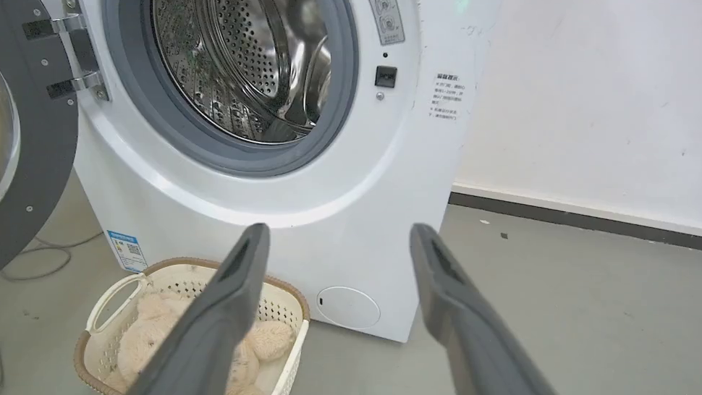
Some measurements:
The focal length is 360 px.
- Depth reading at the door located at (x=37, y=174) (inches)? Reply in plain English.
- The door located at (x=37, y=174) has a depth from the camera of 17.2 inches.
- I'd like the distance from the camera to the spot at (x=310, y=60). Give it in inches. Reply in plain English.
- From the viewpoint of this photo, the spot at (x=310, y=60) is 31.2 inches away.
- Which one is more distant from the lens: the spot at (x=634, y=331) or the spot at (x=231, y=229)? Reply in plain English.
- From the camera's viewpoint, the farther of the spot at (x=634, y=331) and the spot at (x=231, y=229) is the spot at (x=634, y=331).
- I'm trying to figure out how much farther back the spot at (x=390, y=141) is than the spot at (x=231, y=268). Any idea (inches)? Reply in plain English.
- The spot at (x=390, y=141) is farther from the camera than the spot at (x=231, y=268) by 13.7 inches.
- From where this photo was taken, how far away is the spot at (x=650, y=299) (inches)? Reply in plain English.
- The spot at (x=650, y=299) sits 31.2 inches from the camera.
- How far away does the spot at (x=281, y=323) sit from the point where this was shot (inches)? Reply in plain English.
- The distance between the lens and the spot at (x=281, y=323) is 23.0 inches.
